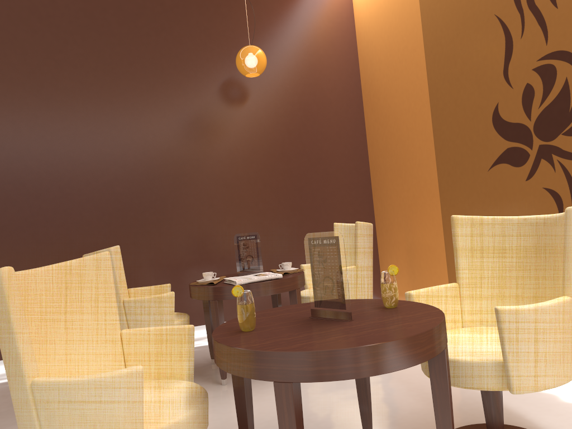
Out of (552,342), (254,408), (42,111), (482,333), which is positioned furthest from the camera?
(42,111)

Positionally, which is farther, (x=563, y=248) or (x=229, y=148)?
(x=229, y=148)

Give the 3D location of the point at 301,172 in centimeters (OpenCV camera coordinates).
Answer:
(17, -46, 539)

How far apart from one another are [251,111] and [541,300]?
3729mm

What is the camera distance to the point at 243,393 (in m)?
2.03

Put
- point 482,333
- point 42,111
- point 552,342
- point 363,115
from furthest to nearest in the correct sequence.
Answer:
1. point 363,115
2. point 42,111
3. point 482,333
4. point 552,342

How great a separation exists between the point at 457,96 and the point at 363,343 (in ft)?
8.87

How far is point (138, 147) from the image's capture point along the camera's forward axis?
4.96m

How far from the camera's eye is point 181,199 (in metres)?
5.07

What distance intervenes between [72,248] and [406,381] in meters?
3.28

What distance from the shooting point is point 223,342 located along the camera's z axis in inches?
66.5

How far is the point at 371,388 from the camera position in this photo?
9.97ft

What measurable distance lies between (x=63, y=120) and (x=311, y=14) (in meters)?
2.84

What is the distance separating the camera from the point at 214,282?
3.46m

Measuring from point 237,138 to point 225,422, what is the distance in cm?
319

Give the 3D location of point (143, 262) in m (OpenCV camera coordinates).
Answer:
(-1.41, 0.47, 4.92)

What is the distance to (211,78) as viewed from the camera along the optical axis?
17.1 feet

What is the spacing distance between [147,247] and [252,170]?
133cm

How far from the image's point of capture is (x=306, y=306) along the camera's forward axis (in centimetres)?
223

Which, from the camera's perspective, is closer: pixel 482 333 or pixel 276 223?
pixel 482 333

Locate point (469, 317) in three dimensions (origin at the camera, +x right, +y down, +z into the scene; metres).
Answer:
(0.91, 0.51, 2.45)

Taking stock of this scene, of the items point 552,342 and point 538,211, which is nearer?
point 552,342

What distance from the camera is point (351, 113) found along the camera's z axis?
18.1ft
